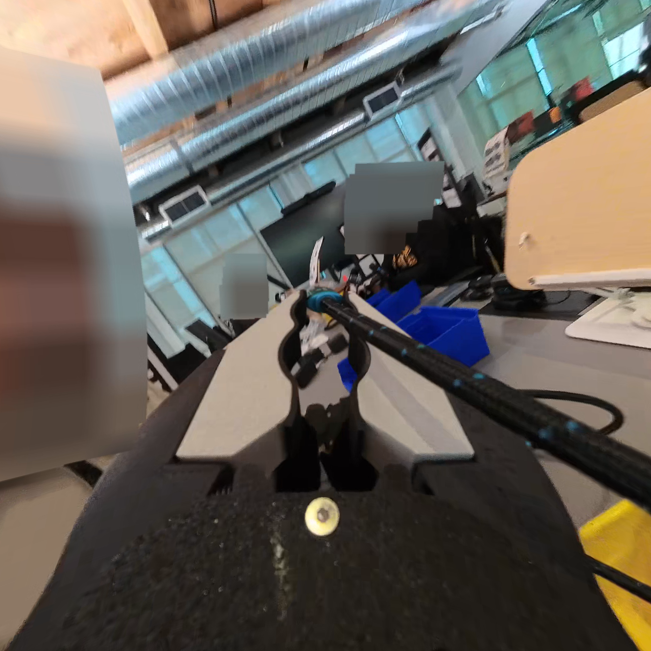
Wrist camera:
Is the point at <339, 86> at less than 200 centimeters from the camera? No.
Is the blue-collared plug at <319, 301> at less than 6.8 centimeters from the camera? No.
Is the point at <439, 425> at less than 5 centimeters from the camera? No.
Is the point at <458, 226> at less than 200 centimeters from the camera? Yes.
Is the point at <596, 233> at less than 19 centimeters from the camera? No.
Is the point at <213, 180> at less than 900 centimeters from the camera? Yes.
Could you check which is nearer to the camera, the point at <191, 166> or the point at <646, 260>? The point at <646, 260>.
